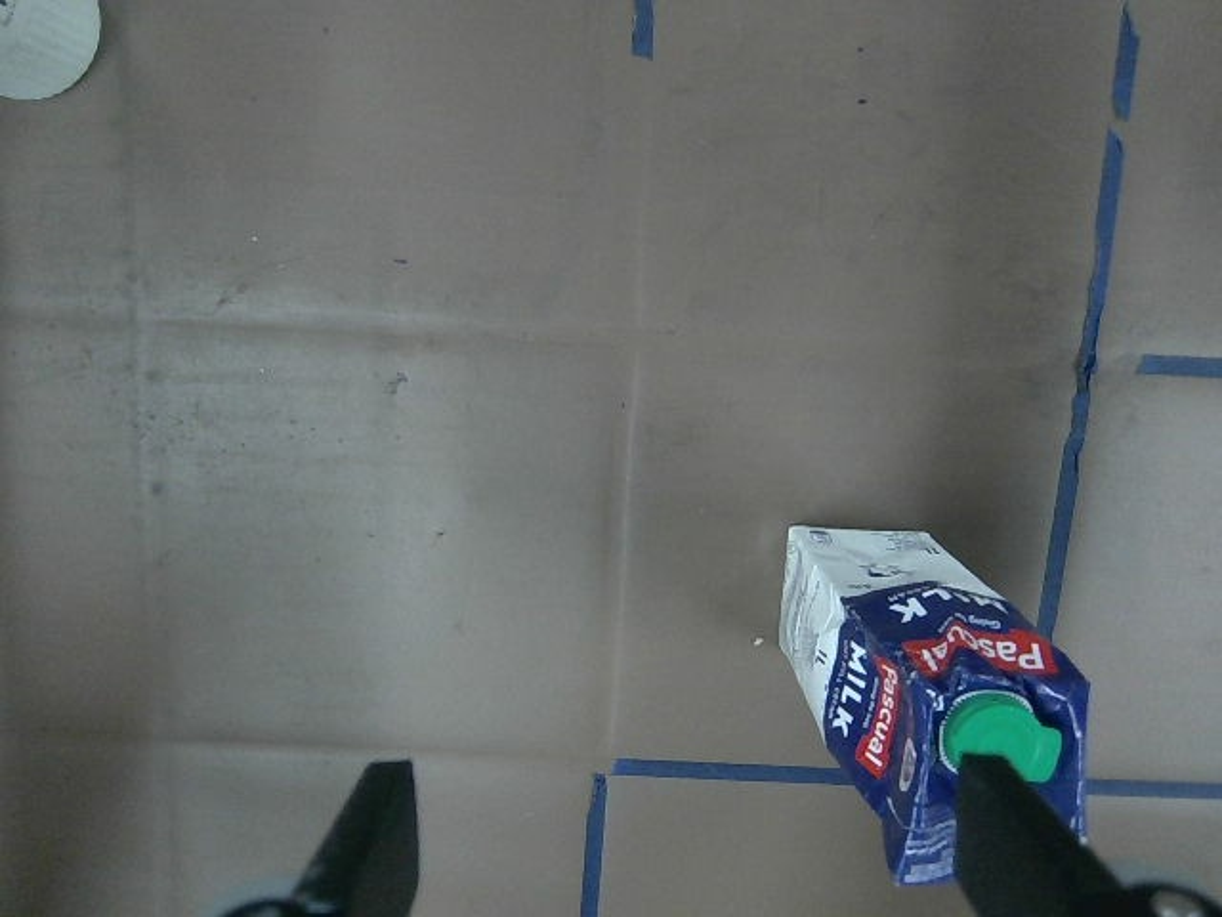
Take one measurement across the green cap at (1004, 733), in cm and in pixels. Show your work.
Physical size ≈ 3.8 cm
Edge pixels: (944, 724), (1061, 743)
Apparent size = √((1061 − 944)² + (743 − 724)²) = 119 px
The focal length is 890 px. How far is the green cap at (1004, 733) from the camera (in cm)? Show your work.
Distance = focal length × physical size / apparent size = 890 × 3.8 / 119 = 28.4 cm
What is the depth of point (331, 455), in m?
0.453
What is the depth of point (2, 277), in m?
0.435
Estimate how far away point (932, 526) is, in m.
0.463
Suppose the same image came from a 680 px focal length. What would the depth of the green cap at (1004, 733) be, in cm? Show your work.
Distance = focal length × physical size / apparent size = 680 × 3.8 / 119 = 21.7 cm
